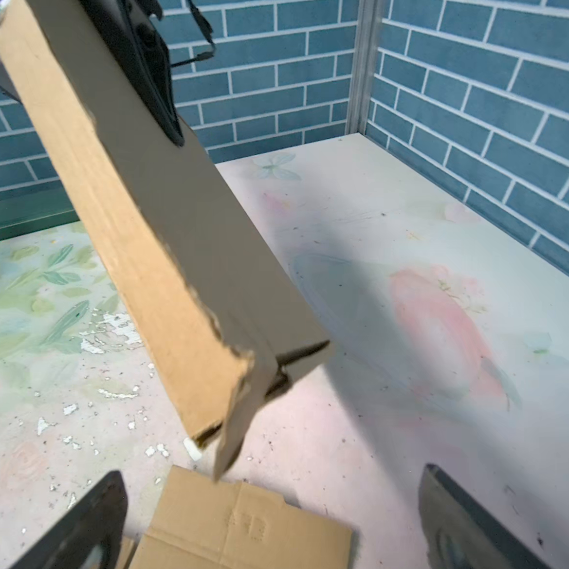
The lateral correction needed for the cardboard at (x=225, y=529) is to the left.
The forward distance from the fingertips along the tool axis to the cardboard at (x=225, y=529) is 3.1 in.
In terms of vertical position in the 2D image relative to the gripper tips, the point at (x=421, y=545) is further down.
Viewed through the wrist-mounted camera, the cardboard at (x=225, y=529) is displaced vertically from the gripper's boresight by 6.2 in down.
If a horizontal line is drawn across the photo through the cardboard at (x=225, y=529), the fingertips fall above it.
